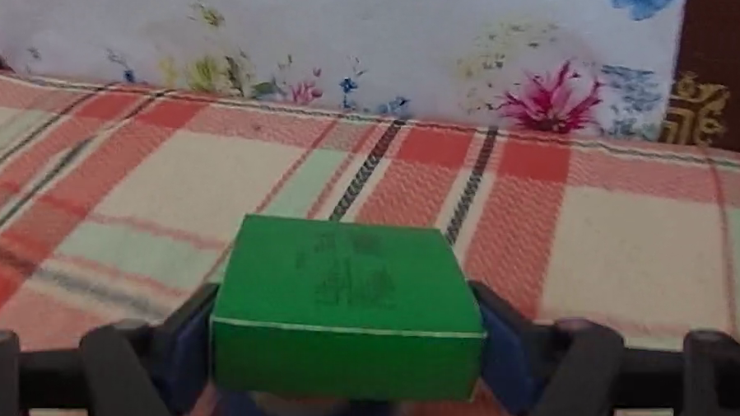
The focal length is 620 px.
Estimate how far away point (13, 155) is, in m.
0.304
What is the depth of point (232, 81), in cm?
37.1
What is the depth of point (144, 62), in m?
0.384
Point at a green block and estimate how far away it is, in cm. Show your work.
Position in the image: (323, 309)
Edge pixels: (215, 301), (480, 322)
Size in pixels = sqrt((480 - 215)^2 + (322 - 301)^2) = 266 px
Real size ≈ 5.3 cm
Depth = focal length * real size / size in pixels = 620 * 5.3 / 266 = 12.4 cm
